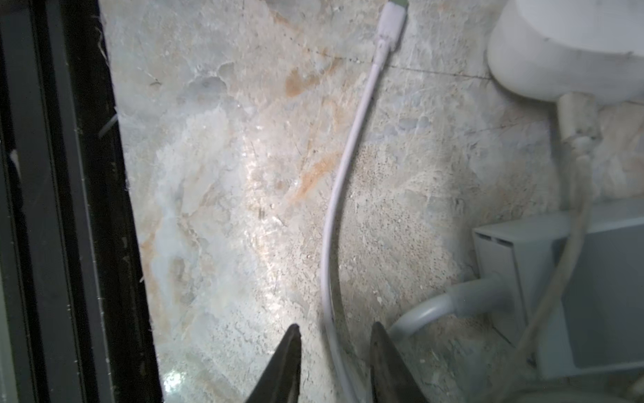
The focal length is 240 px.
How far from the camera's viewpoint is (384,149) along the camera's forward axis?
0.11m

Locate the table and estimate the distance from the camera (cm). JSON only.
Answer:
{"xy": [224, 176], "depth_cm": 12.2}

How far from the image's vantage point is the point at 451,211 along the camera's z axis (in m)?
0.11

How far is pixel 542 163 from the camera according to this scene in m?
0.10

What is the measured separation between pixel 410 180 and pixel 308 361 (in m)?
0.10

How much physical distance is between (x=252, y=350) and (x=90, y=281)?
0.310 ft

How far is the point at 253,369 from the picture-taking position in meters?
0.12

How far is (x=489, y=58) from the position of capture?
94mm

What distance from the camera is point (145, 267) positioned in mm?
129

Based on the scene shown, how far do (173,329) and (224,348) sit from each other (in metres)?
0.03

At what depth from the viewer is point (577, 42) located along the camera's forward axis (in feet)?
0.23

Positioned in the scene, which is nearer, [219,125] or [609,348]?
[609,348]

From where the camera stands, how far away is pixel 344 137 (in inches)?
4.45

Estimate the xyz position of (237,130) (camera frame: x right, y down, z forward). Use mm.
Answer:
(-42, -34, 121)

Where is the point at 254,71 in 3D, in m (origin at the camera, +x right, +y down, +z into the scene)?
(-0.033, -0.061, 0.120)

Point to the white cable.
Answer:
(345, 167)

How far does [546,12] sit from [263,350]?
16.9cm

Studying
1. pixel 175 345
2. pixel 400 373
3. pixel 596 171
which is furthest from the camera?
pixel 175 345

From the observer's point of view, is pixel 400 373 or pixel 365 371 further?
pixel 365 371
